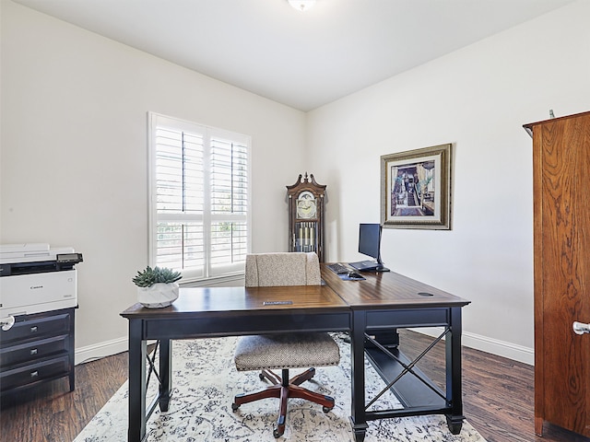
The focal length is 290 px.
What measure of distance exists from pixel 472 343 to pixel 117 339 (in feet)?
11.3

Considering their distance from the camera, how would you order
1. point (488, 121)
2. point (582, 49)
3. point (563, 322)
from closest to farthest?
1. point (563, 322)
2. point (582, 49)
3. point (488, 121)

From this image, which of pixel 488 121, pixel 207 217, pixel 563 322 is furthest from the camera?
pixel 207 217

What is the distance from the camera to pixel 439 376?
91.4 inches

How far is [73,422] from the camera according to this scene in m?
1.81

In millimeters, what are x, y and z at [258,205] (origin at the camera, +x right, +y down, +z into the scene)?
(-497, -208, 3994)

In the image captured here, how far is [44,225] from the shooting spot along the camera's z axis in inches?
94.6

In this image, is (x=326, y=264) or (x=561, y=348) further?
(x=326, y=264)

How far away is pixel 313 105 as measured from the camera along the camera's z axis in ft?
14.2

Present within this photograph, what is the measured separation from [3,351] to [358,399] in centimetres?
227

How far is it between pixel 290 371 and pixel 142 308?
4.62 ft

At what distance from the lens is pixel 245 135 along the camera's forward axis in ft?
12.6

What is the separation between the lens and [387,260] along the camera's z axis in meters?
3.55

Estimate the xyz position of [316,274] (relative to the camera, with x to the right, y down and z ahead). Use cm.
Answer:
(16, 40, 218)

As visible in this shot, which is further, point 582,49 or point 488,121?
point 488,121

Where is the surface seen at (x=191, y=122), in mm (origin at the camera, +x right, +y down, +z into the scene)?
(-1171, -1108, 3301)

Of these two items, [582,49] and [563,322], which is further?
[582,49]

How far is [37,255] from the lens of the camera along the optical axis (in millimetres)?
2059

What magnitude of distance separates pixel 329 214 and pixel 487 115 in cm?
218

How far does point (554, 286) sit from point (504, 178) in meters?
1.32

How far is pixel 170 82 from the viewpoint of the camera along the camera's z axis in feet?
10.3

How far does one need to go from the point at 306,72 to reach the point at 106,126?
215 cm

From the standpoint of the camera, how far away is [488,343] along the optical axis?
275 centimetres
